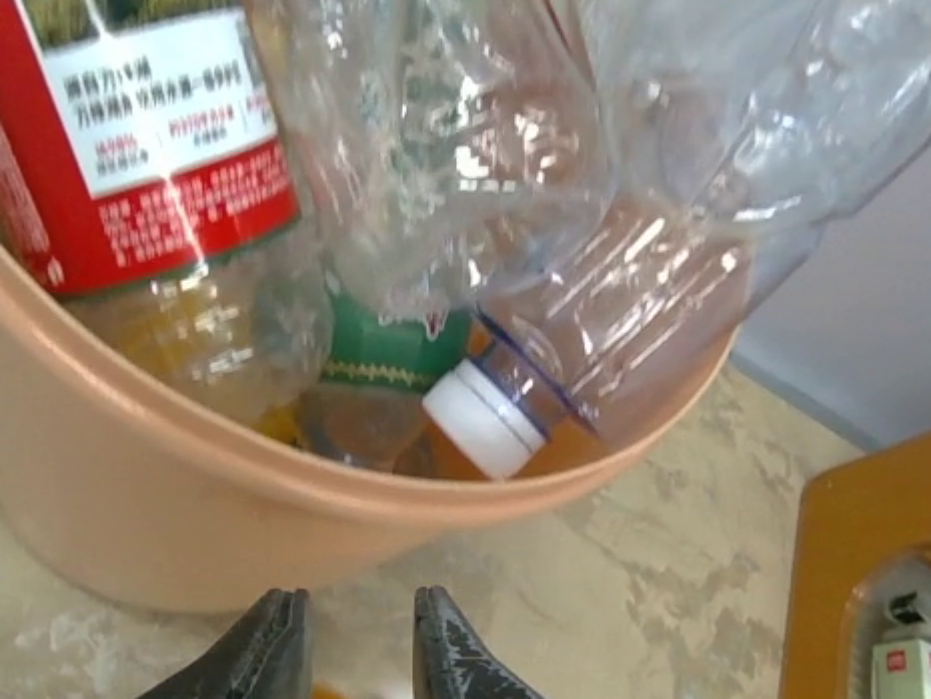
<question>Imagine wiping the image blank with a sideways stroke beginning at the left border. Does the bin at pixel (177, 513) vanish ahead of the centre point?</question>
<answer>yes</answer>
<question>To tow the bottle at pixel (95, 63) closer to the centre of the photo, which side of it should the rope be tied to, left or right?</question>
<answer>right</answer>
